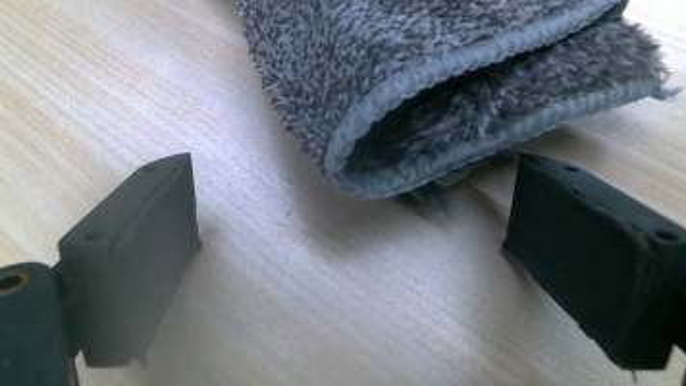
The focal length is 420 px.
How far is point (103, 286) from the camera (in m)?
0.06
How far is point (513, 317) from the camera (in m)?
0.10
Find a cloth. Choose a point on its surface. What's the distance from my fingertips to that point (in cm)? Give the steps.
Where the fingertips would meet: pixel (348, 186), depth ~ 11.2 cm
Cloth: pixel (428, 39), depth ~ 8.1 cm
Ahead = object depth - fingertip depth = 8.1 - 11.2 = -3.1 cm
Right of the fingertips ~ 1.3 cm
Down from the fingertips ~ -3.1 cm
Straight-line distance = sqrt(ahead**2 + right**2 + down**2) = sqrt((-3.1)**2 + 1.3**2 + (-3.1)**2) = 4.6 cm
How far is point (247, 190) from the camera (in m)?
0.11
